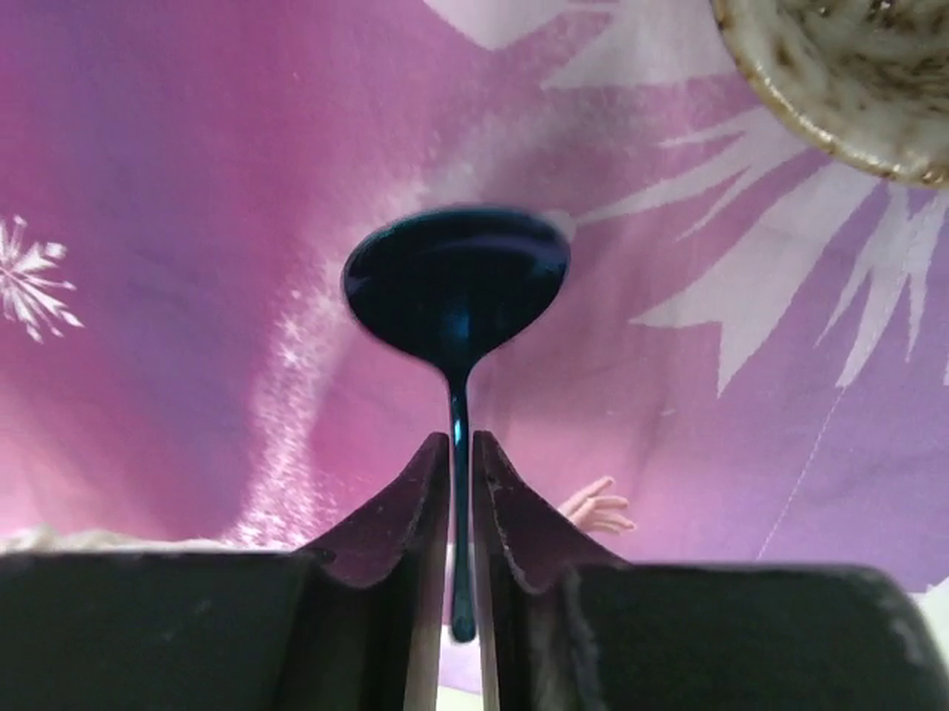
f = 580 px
<question>Suppose the image is rotated so its left edge becomes the top edge. Would the blue spoon near column 442, row 285 be above or below the small speckled cream-and-brown ceramic cup near column 851, row 73?
1: below
2: above</question>
<answer>2</answer>
<question>After applying np.flipud to the image, which would appear higher, the small speckled cream-and-brown ceramic cup near column 851, row 73 or the blue spoon near column 442, row 285?
1: the small speckled cream-and-brown ceramic cup
2: the blue spoon</question>
<answer>2</answer>
<question>If this photo were mirrored horizontally, would the blue spoon near column 442, row 285 appear to the right or left of the small speckled cream-and-brown ceramic cup near column 851, row 73?
1: left
2: right</question>
<answer>2</answer>
